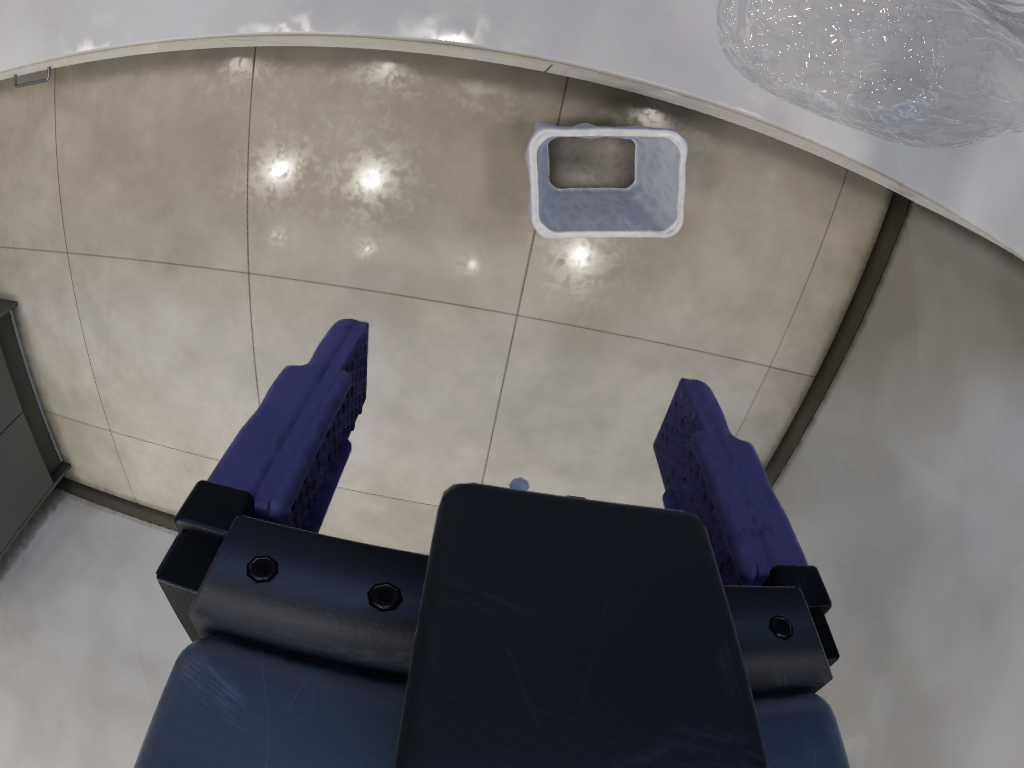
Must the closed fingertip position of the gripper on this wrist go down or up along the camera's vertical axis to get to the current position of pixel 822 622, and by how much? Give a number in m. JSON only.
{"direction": "down", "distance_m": 0.046}

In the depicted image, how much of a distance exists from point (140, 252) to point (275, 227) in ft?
1.728

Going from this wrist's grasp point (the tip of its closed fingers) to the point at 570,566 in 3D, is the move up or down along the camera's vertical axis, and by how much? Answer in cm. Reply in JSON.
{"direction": "down", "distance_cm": 1.7}

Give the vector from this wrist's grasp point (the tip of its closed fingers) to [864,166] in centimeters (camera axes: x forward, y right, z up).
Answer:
(22.1, 32.9, 20.6)

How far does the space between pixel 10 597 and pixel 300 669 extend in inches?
103.52

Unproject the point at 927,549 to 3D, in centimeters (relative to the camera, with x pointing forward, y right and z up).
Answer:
(89.6, 97.1, -38.7)

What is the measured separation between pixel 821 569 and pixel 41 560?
303.8cm

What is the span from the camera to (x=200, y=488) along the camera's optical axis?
81 millimetres

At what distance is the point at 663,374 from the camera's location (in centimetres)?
150.8

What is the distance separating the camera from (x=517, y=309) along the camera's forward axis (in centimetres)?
141.1

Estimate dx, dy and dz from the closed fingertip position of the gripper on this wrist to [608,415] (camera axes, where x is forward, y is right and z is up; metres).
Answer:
(1.437, 0.298, -0.097)

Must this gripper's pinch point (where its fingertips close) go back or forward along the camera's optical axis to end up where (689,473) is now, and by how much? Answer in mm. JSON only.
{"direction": "back", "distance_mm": 24}

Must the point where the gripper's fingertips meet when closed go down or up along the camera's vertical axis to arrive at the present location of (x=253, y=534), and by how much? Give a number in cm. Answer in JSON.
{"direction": "down", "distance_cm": 2.1}

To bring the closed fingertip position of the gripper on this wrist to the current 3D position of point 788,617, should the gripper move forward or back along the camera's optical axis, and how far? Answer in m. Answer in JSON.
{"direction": "back", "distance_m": 0.088}

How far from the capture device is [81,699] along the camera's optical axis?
3.836 feet

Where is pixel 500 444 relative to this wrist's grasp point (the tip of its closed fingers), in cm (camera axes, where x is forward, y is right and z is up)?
(151.2, -4.0, -19.5)

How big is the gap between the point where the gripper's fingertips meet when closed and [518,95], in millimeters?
1166

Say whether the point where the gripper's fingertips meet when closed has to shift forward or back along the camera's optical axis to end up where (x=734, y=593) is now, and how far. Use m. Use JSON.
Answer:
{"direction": "back", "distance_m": 0.084}

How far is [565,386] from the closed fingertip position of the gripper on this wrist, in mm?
1393

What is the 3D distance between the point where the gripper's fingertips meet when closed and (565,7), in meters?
0.343
